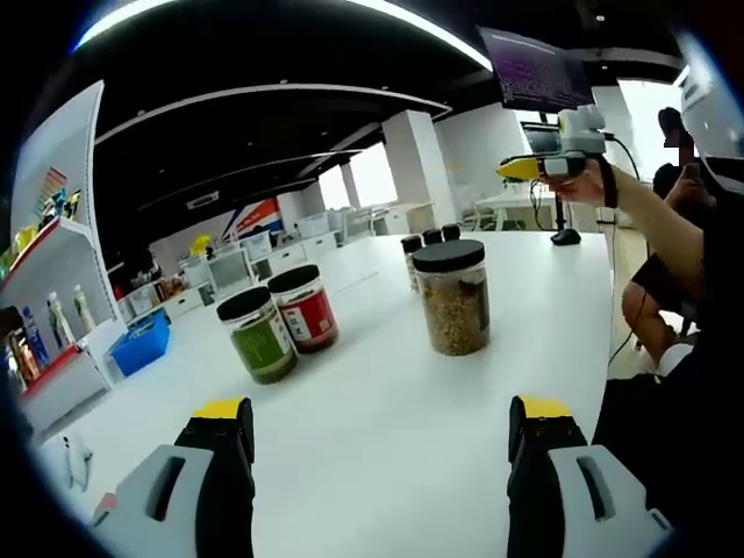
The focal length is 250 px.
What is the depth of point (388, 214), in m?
3.176
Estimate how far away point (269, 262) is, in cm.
227.6
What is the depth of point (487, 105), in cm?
357.8
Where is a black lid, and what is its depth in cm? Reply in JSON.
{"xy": [456, 255], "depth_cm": 24.3}
